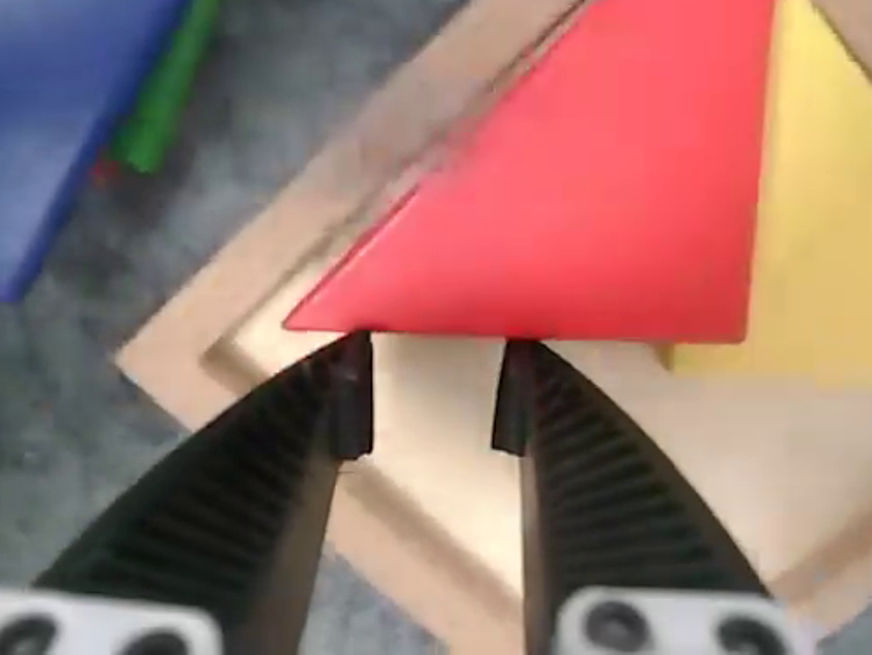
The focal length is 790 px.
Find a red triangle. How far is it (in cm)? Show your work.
Pixel: (593, 212)
Edges: (529, 71), (749, 280)
Size in pixels = √((749 - 529)² + (280 - 71)²) = 303 px
Real size ≈ 4.4 cm
Depth = focal length · real size / size in pixels = 790 · 4.4 / 303 = 11.5 cm
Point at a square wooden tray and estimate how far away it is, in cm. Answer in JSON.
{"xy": [841, 488], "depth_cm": 14.0}
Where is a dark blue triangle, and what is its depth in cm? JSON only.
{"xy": [25, 23], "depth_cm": 9.5}
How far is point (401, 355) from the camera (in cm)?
13.3
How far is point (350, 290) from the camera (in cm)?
11.8
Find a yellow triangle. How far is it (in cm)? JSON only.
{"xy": [869, 262], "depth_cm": 12.0}
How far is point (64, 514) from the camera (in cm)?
14.3
